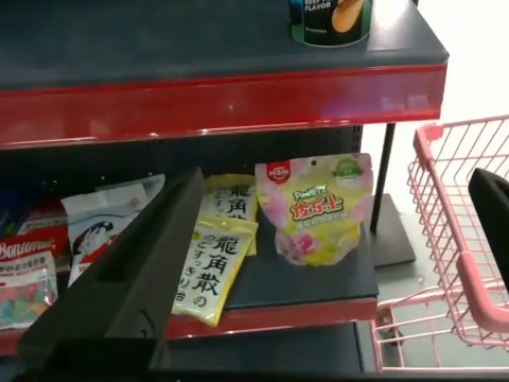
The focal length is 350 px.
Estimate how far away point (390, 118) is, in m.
0.262
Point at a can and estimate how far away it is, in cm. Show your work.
Position in the image: (329, 21)
Edge pixels: (291, 23), (370, 23)
Span in the image = 370 - 291 = 79 px
True span ≈ 5.8 cm
Depth = focal length · true span / span in the image = 350 · 5.8 / 79 = 25.7 cm
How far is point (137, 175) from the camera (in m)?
0.715
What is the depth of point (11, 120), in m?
0.243
